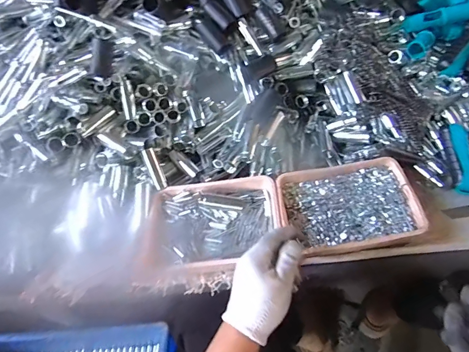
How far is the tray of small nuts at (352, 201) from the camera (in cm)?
53.6
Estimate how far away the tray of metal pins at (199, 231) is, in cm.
54.1
